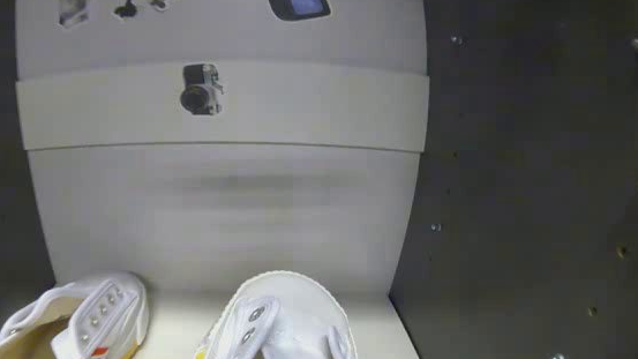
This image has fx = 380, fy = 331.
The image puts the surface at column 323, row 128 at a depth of 30.6 centimeters.
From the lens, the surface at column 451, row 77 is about 26.3 centimeters away.
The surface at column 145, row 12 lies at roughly 26.0 centimeters from the camera.
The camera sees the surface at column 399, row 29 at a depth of 29.6 centimeters.
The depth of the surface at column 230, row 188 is 30.6 centimeters.
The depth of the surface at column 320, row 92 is 29.9 centimeters.
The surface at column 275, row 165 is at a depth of 30.7 centimeters.
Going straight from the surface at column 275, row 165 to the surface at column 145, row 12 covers 18.2 centimeters.
